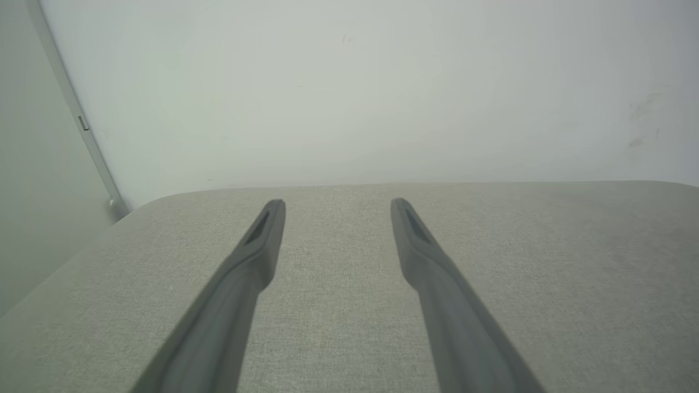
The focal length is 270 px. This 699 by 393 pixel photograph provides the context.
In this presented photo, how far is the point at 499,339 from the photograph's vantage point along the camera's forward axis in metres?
0.055

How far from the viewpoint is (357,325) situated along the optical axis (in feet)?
0.790

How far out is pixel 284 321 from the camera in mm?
245

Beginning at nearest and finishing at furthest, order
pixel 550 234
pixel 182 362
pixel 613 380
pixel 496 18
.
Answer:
pixel 182 362 < pixel 613 380 < pixel 550 234 < pixel 496 18

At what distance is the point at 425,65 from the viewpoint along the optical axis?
597 millimetres

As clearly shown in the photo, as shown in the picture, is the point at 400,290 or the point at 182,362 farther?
the point at 400,290

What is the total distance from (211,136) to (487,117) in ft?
2.277

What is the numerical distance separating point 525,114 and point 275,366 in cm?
72.0

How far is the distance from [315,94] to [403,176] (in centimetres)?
30.4

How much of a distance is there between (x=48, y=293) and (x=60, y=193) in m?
0.485

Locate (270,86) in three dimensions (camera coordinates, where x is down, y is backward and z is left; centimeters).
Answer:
(-23.9, -63.1, 18.1)

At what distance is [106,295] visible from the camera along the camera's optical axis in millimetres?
280

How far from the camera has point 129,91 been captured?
64.5cm

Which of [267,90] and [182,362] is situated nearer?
[182,362]

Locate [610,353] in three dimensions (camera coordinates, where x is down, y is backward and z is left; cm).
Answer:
(13.3, -20.1, -21.1)

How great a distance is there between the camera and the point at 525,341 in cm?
21.7

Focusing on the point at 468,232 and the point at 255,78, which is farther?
the point at 255,78

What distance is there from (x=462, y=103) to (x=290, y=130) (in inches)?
16.48

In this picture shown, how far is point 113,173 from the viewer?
75.6cm

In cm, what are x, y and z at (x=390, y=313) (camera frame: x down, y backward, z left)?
(11.7, -24.9, -4.0)

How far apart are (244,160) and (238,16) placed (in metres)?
0.336

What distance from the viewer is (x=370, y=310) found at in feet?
0.830

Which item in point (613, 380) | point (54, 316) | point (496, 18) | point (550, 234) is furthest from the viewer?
point (496, 18)
